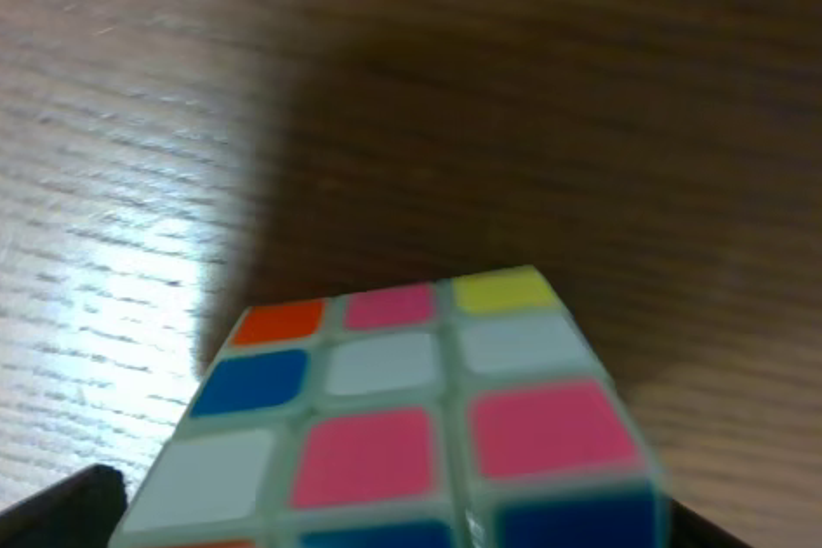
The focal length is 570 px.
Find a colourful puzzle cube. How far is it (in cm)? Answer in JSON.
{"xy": [404, 481], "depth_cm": 5.9}
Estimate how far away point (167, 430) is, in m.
0.121
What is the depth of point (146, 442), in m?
0.123
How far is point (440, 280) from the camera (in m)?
0.103
